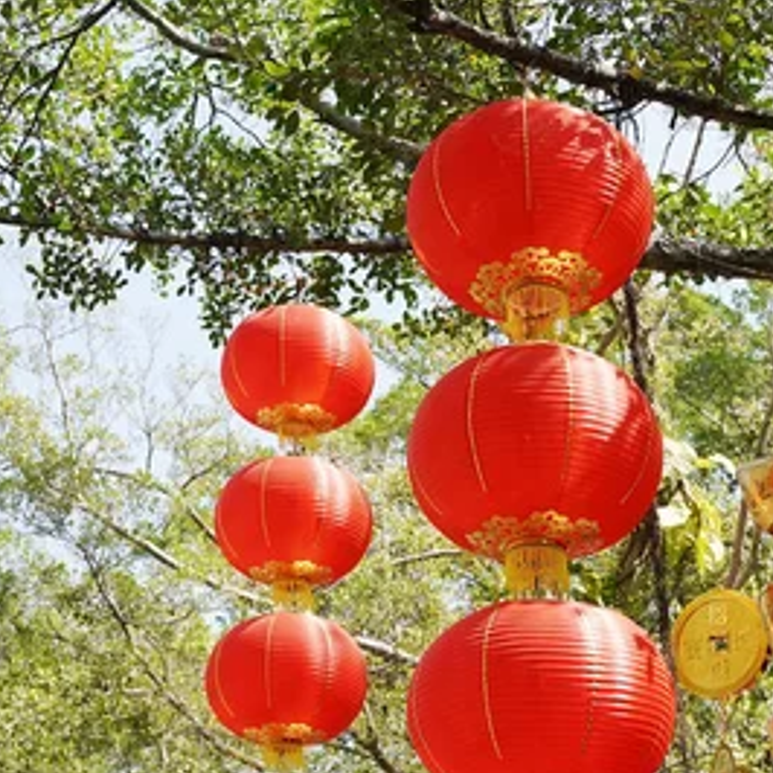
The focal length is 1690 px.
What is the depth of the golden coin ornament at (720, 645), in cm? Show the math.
Opposite edges: (720, 588), (720, 701)
Physical size ~ 29.8 cm
Size in the image = 701 - 588 = 113 px
Distance = focal length * physical size / size in the image = 1690 * 29.8 / 113 = 445.7 cm
